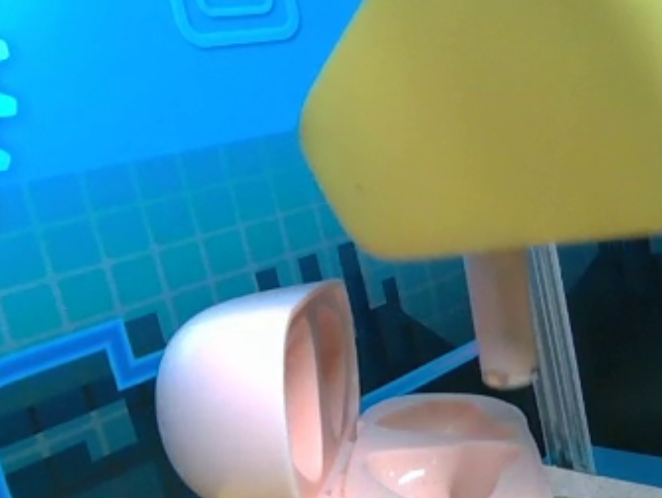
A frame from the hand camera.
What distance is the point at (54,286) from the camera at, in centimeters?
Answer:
55.4 cm
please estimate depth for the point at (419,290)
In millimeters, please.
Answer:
751 mm
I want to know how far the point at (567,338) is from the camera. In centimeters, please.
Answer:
82.3 cm
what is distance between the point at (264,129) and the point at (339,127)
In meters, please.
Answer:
0.601 m
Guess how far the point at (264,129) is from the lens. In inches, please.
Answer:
25.9 in
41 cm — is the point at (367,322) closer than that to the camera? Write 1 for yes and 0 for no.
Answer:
0
